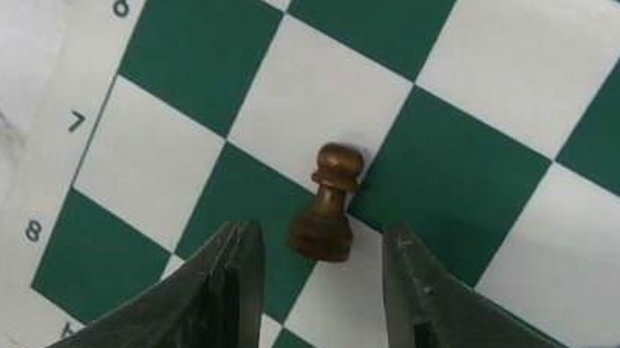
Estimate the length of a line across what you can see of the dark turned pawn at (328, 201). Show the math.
Physical size ≈ 2.9 cm
Opposite edges: (314, 259), (342, 146)
Apparent size = sqrt((342 - 314)^2 + (259 - 146)^2) = 116 px
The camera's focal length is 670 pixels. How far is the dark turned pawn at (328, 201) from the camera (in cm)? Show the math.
Distance from the camera = focal length * physical size / apparent size = 670 * 2.9 / 116 = 16.8 cm
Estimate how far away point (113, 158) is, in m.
0.190
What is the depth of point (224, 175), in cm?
18.0
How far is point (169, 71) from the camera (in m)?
0.181
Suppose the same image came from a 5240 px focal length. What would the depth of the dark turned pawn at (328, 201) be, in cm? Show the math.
Distance from the camera = focal length * physical size / apparent size = 5240 * 2.9 / 116 = 131.0 cm
